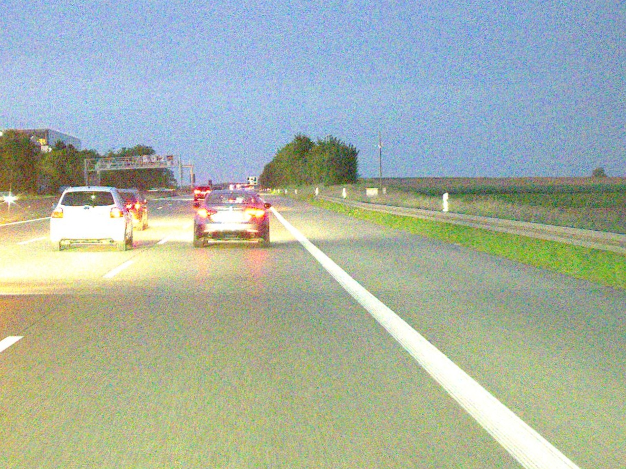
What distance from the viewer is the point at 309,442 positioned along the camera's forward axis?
10.7 metres

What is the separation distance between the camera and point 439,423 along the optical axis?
11.6 metres

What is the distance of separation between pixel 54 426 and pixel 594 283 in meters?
17.7

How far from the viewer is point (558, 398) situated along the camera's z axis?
512 inches

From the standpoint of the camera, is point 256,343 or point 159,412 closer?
point 159,412

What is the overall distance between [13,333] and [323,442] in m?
8.09

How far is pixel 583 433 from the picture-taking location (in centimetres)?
1107

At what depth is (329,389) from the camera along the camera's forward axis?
44.3 feet

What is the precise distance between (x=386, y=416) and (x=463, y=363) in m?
3.64

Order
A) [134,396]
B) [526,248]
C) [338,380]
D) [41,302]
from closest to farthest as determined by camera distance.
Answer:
[134,396] < [338,380] < [41,302] < [526,248]

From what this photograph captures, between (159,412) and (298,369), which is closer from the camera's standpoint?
(159,412)

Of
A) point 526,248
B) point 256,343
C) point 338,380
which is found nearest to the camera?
point 338,380

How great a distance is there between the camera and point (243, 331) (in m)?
18.7

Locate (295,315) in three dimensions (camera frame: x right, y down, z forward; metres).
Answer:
(-0.21, 0.94, 20.91)

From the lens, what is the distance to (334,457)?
10131 mm

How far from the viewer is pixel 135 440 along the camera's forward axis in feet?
35.2

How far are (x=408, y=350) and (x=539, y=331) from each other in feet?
8.82

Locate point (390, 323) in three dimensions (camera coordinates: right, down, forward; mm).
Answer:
(837, 963, 19616)

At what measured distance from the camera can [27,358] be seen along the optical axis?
1560 cm

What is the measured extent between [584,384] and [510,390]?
2.43 ft

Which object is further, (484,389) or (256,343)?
(256,343)

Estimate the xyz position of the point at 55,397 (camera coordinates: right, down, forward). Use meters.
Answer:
(-1.83, 1.15, 12.77)

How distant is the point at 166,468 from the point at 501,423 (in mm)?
2719
